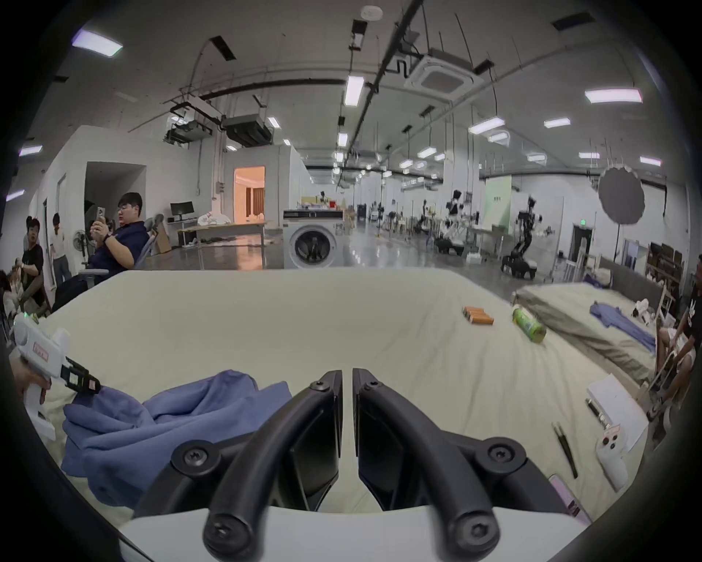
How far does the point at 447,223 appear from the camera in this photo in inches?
178.49

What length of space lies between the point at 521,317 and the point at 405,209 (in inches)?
307.52

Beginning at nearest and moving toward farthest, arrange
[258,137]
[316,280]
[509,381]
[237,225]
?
[509,381] < [316,280] < [237,225] < [258,137]

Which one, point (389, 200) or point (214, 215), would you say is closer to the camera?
point (214, 215)

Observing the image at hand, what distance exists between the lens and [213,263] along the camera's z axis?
319.2 cm

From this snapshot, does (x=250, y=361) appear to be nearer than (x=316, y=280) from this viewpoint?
Yes

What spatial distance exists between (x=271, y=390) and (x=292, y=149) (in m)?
7.383

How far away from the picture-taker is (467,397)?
27.7cm

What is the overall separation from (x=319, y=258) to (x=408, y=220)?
635.5 centimetres

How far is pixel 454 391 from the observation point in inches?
11.54

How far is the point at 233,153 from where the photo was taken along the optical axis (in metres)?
5.399

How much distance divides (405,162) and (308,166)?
3979mm

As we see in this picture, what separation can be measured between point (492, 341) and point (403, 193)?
26.612ft

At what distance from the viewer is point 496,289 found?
95.57 inches

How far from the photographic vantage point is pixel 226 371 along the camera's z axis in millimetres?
290

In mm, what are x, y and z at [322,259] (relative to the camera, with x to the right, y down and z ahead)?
(-300, -233, 2143)

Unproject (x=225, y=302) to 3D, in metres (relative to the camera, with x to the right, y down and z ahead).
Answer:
(-0.398, 0.065, 0.578)

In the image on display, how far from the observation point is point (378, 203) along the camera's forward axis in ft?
24.677

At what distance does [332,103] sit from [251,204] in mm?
4911

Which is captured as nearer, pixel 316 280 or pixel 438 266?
pixel 316 280

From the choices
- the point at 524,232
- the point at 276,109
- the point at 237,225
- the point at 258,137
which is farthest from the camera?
the point at 276,109

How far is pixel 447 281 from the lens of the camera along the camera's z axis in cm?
86.5

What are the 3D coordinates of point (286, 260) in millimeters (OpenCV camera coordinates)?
(-649, -212, 2006)
